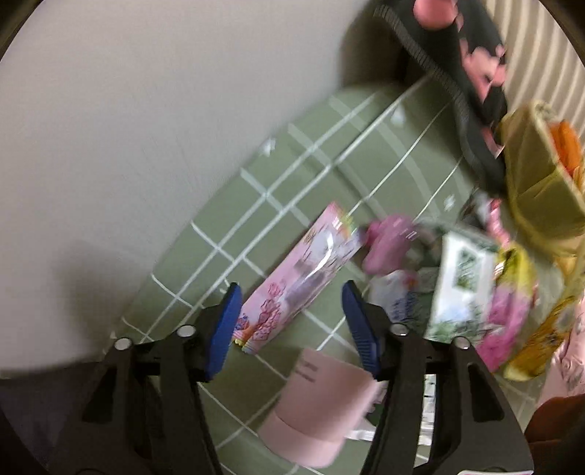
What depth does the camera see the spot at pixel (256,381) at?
5.1 in
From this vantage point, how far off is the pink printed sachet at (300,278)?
5.9 in
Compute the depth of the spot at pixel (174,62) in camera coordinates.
2.7 in
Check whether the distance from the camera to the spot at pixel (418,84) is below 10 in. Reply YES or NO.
YES
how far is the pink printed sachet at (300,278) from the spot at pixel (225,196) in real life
2.9 in
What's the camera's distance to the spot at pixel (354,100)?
6.2 in
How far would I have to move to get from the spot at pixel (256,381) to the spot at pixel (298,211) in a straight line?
4.7 in
